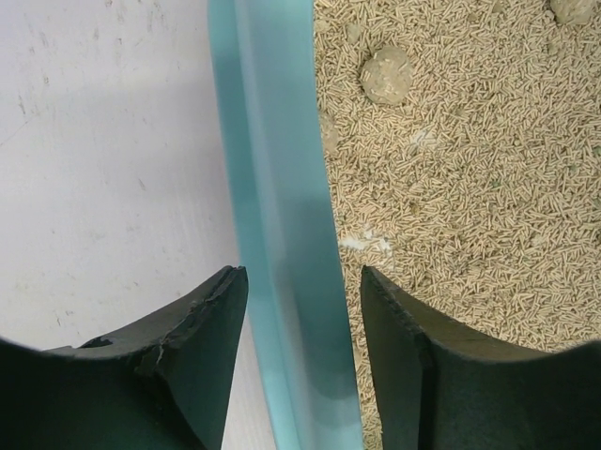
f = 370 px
For this frame, decide whether the end effector is aligned with the teal litter box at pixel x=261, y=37 to within 4 centimetres. Reply YES or NO. NO.
Would the hand remain short of the teal litter box following a 5 centimetres forward move along its axis? Reply YES or NO. NO.
